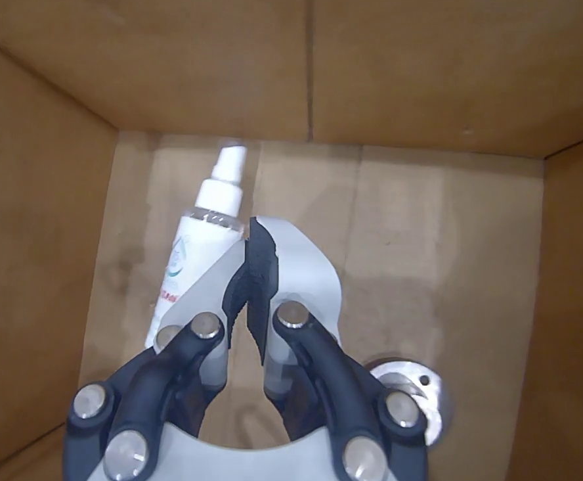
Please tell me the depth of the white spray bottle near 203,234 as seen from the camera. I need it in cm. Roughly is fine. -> 17
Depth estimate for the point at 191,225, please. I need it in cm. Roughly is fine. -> 17
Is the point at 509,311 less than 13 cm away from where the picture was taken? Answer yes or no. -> No.
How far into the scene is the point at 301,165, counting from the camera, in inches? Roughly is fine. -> 8
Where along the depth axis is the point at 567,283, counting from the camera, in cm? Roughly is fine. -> 17
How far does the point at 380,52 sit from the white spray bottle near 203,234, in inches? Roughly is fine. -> 5
